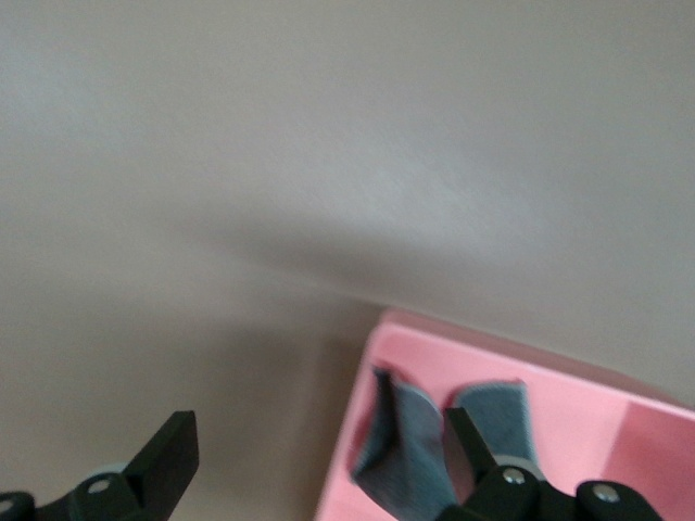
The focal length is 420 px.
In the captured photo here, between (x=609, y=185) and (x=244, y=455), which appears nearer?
(x=609, y=185)

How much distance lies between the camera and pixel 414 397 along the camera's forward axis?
28.6 centimetres

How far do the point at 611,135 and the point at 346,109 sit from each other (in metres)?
0.216

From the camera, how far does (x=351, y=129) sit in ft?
1.149

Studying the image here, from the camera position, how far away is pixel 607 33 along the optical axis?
33.0 centimetres

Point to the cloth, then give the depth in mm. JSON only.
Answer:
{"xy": [405, 447], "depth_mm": 269}

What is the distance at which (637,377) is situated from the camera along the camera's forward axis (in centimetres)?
35.5

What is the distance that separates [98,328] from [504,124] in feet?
1.305

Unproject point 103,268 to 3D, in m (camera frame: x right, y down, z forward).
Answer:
(-0.221, 0.006, 0.375)

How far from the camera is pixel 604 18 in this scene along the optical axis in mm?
329

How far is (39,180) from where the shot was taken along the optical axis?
371 mm

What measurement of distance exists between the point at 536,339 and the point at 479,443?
0.265 metres

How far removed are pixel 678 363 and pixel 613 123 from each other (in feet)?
0.684

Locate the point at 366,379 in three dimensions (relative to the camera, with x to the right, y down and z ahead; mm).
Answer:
(11, 76, 273)

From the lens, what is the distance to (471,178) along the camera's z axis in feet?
1.141

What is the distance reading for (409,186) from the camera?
352mm

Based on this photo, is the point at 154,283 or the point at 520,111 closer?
the point at 520,111
